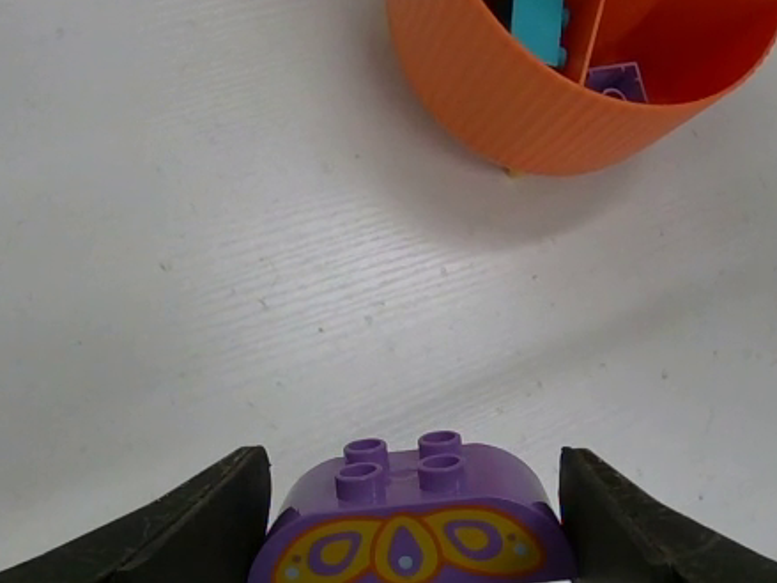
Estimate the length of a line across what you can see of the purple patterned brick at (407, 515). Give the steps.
Real size ≈ 5.0 cm
Edge pixels: (269, 531), (545, 501)
Size in pixels = √((545 − 269)² + (531 − 501)²) = 278 px
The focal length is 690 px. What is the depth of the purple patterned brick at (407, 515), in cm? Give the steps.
Distance = focal length × real size / size in pixels = 690 × 5.0 / 278 = 12.4 cm
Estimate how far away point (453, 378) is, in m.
0.314
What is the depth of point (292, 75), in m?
0.303
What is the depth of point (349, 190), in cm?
30.6
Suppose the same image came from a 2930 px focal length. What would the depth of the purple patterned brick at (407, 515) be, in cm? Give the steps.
Distance = focal length × real size / size in pixels = 2930 × 5.0 / 278 = 52.7 cm
